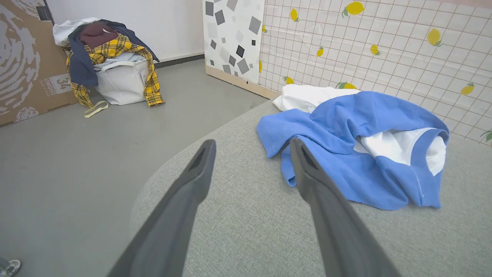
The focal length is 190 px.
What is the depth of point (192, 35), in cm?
169.9
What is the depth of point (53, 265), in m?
0.478
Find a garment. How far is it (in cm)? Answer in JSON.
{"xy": [346, 154], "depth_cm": 27.3}
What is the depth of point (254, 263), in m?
0.172
